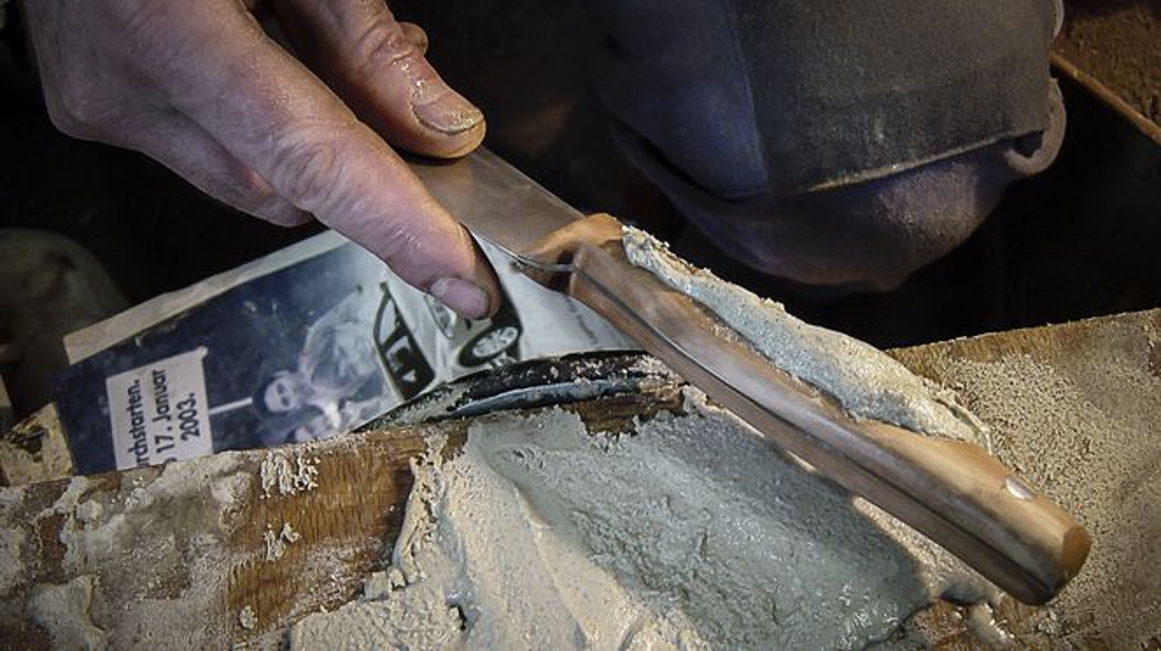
- What is the depth value of the knife?
- Around 28.4 centimeters
